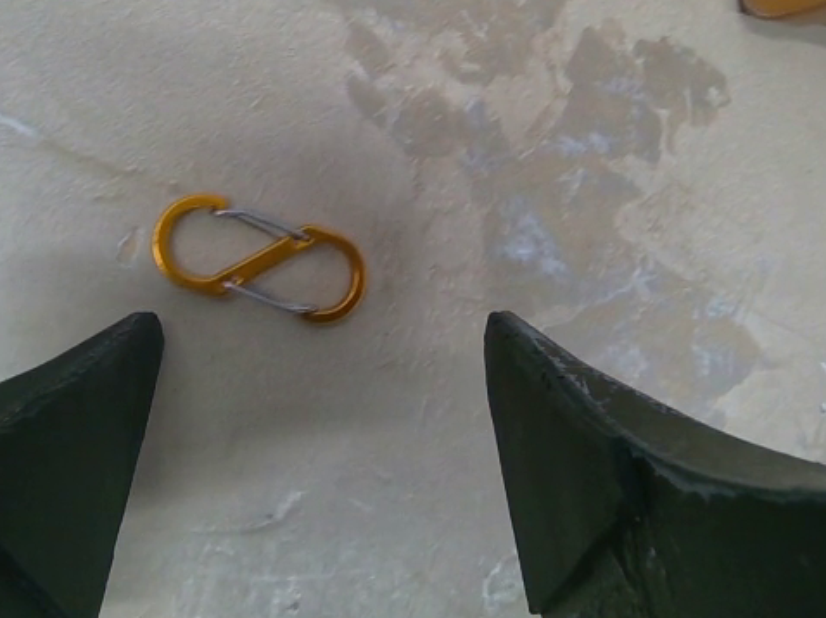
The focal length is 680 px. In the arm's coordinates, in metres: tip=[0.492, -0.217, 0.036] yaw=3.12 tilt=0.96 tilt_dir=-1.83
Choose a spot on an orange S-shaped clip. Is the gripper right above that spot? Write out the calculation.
Orange S-shaped clip: at (258, 261)
Where the gripper would land: (301, 322)
Gap right in the image ≈ -0.010 m
Gap up in the image ≈ 0.015 m
Image right, in the arm's axes = (cos(yaw), sin(yaw)) = (cos(3.12), sin(3.12)) = (-1.000, 0.022)
Image up, in the arm's axes = (-sin(yaw), cos(yaw)) = (-0.022, -1.000)
Move = gap right × image right + gap up × image up = -0.010 × (-1.000, 0.022) + 0.015 × (-0.022, -1.000) = (0.010, -0.015) m
Target = tip + move = (0.492, -0.217) + (0.010, -0.015) = (0.502, -0.232) m
Length of the move = √(0.010² + (-0.015)²) = 0.018 m
Lined up (within 0.02 m)? 0.018 < 0.02, so yes
